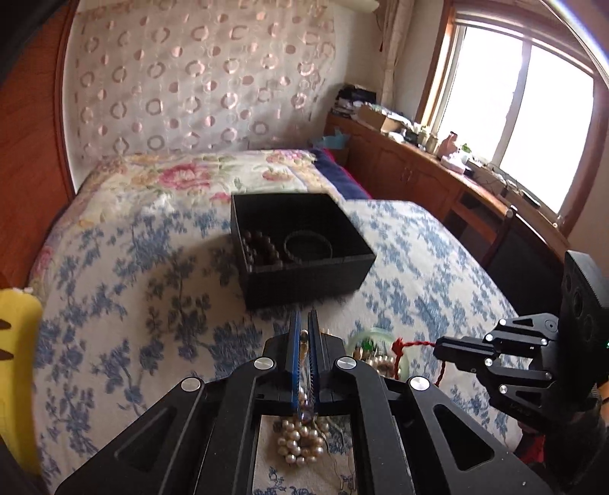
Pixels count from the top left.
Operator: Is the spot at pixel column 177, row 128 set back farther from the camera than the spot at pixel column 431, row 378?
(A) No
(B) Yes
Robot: B
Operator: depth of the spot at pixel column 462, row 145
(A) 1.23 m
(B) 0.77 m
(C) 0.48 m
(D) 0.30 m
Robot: A
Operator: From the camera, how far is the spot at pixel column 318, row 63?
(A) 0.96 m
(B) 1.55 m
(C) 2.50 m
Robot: B
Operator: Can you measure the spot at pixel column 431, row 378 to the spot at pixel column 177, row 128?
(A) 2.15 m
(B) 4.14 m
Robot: A
